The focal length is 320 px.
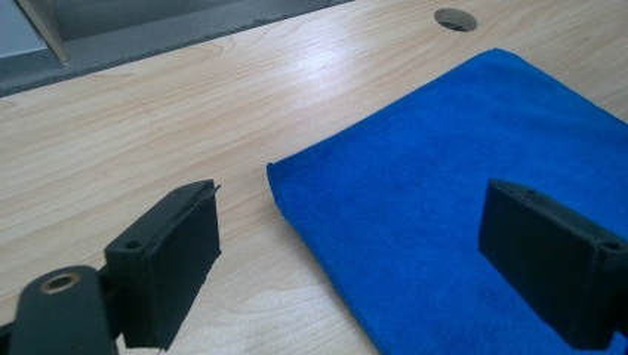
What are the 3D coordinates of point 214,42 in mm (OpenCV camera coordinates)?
(-96, -130, 306)

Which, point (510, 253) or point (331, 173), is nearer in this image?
point (510, 253)

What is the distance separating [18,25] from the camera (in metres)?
1.022

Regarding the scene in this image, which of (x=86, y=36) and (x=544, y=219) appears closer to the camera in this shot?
(x=544, y=219)

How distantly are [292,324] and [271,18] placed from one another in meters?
1.472

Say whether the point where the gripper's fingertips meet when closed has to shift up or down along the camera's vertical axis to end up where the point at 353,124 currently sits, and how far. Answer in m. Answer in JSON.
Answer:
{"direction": "up", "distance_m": 0.048}

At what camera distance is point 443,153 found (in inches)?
9.50

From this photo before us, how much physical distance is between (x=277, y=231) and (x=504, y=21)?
36.2 centimetres

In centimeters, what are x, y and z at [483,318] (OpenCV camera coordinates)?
(9.3, 7.8, 17.5)

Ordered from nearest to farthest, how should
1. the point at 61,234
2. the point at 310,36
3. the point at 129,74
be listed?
the point at 61,234, the point at 129,74, the point at 310,36

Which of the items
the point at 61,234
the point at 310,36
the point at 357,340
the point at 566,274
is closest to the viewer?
the point at 566,274

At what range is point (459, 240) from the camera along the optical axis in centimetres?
20.1

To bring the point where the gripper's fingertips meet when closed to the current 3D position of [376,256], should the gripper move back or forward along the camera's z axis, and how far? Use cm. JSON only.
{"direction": "forward", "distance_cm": 7.8}

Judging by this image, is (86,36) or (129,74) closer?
(129,74)

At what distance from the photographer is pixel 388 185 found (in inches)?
8.71

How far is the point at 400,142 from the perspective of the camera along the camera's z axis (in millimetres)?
244

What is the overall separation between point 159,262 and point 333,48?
11.52 inches

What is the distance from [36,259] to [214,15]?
57.02 inches

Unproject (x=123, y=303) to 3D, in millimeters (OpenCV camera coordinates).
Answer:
(-37, 25, 62)

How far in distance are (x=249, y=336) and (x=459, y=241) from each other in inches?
5.34

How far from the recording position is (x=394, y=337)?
0.167 meters

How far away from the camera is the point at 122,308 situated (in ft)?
0.204

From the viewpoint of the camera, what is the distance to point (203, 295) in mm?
175

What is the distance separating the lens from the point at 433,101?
0.900 feet

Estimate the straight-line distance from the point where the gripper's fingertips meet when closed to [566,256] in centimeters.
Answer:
6.4

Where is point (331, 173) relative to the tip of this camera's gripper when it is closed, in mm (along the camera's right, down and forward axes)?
(2, -10, 110)

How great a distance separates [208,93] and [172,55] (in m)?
0.065
